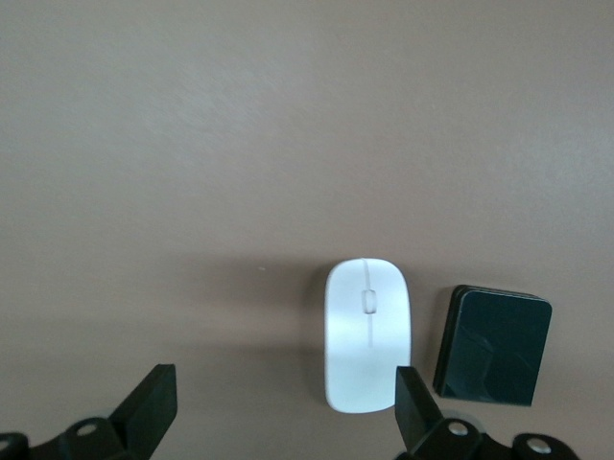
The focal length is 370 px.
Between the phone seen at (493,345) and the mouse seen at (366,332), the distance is 4.0 in.
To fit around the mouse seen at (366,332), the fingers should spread 2.4 in.
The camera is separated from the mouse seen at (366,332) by 9.9 in.
